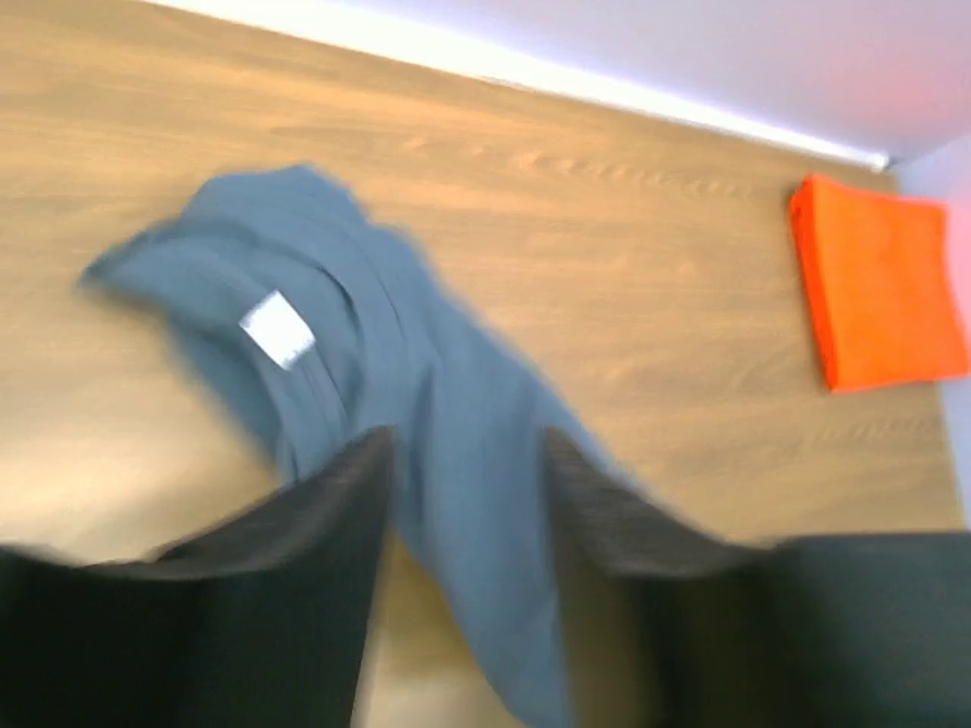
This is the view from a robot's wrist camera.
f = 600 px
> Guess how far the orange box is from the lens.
Looks like 59.2 cm.
